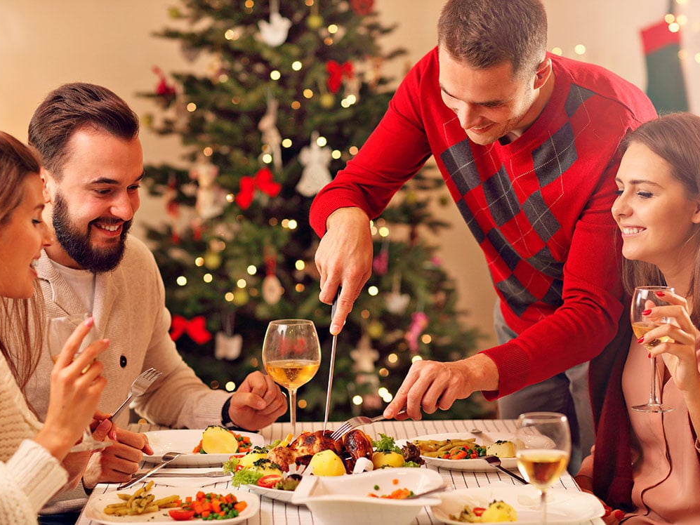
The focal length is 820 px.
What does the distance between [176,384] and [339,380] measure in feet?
5.32

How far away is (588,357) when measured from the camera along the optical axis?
6.36 ft

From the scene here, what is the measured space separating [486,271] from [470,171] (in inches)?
117

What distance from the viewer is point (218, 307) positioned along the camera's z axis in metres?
3.93

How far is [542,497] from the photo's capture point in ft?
4.07

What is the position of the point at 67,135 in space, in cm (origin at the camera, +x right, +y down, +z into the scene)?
(-72, -33, 209)

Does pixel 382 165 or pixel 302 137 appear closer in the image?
pixel 382 165

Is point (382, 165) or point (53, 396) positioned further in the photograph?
point (382, 165)

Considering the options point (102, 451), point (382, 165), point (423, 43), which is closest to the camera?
point (102, 451)

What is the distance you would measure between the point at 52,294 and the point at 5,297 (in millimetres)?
581

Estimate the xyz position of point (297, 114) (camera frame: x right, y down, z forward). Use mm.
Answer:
(-251, -708, 3901)

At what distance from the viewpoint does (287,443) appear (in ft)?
5.43

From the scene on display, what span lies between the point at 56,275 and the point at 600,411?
4.64 ft

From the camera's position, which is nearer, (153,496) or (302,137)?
(153,496)

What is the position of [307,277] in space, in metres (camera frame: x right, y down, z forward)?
(-0.21, 0.07, 3.94)

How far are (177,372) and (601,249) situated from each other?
47.7 inches

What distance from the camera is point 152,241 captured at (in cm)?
414

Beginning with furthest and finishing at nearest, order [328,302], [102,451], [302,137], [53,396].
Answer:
[302,137]
[328,302]
[102,451]
[53,396]

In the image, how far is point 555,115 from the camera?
2056 mm

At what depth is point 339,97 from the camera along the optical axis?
151 inches

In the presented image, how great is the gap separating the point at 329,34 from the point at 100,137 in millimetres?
2035

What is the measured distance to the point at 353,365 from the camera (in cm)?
393

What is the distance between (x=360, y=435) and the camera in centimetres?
158
